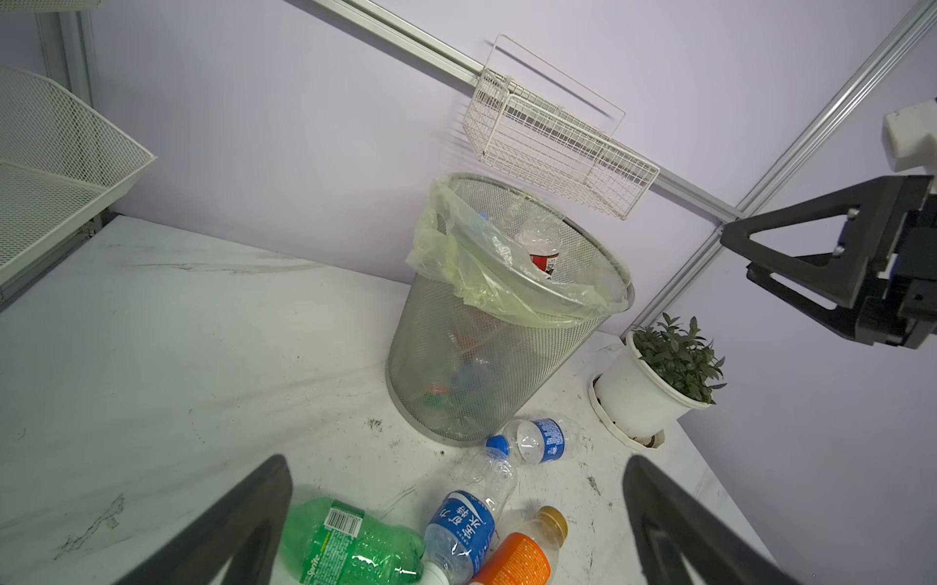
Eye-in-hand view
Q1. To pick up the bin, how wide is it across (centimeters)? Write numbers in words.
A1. Twenty-two centimetres

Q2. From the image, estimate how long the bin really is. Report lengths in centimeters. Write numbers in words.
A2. Thirty-five centimetres

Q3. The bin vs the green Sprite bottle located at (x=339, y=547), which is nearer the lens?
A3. The green Sprite bottle

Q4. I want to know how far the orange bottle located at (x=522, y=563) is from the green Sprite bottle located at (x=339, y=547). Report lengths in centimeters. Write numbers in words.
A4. Eighteen centimetres

